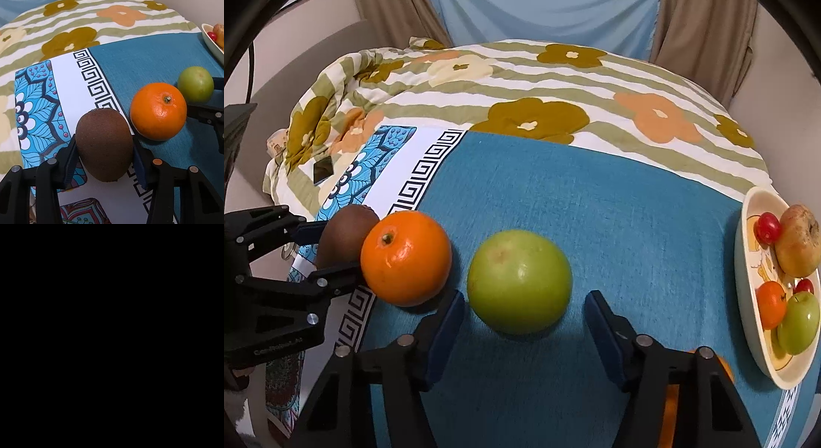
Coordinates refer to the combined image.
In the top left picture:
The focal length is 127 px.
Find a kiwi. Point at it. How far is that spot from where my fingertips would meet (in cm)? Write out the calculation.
Where the fingertips would meet: pixel (105, 138), depth ≈ 13.1 cm
Kiwi: pixel (104, 144), depth ≈ 8.8 cm
Forward = object depth − fingertip depth = 8.8 − 13.1 = -4.3 cm
Right of the fingertips ≈ 0.0 cm
Down from the fingertips ≈ -0.7 cm
Straight-line distance = √(forward² + right² + down²) = √((-4.3)² + 0.0² + (-0.7)²) = 4.4 cm
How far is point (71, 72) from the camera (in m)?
0.165
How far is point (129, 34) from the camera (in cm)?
51.2
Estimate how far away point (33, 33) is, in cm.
53.7
